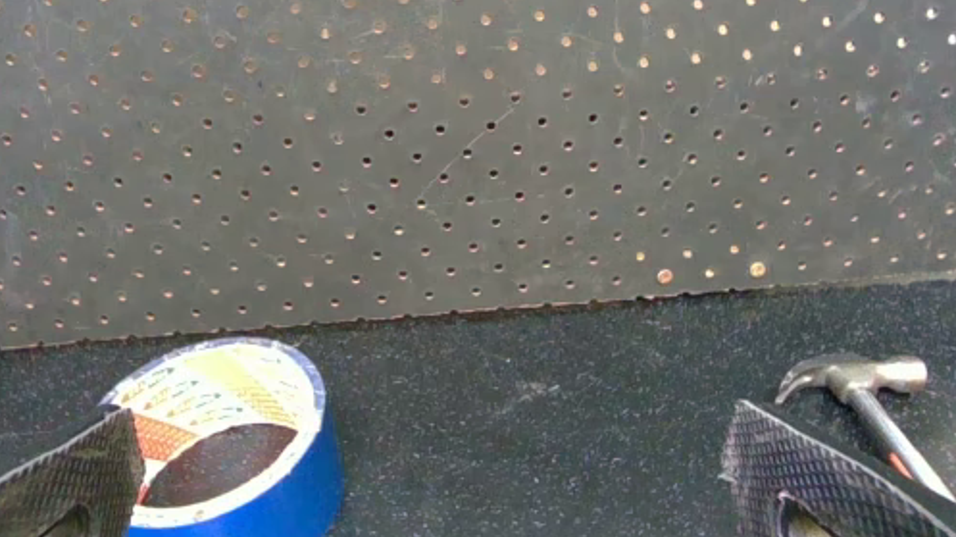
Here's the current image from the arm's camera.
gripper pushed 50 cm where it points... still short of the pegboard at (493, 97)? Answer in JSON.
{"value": false}
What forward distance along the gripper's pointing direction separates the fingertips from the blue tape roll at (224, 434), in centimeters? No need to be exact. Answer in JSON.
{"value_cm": 14}
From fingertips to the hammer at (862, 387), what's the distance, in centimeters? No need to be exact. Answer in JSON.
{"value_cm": 26}
